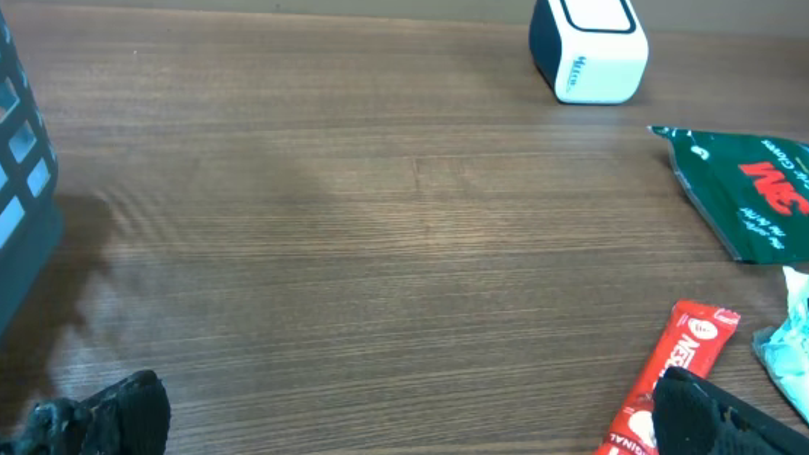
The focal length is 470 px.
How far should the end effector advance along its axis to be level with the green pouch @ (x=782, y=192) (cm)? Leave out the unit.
26.6

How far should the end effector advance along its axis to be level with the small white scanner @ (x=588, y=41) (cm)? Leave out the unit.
39.3

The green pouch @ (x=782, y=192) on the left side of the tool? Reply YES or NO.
NO

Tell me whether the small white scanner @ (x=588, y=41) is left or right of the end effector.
right

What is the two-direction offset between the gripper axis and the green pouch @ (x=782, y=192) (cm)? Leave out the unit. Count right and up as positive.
(28.4, -6.1)

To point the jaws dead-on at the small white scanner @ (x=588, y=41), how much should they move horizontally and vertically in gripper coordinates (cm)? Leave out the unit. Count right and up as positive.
(15.9, 3.8)

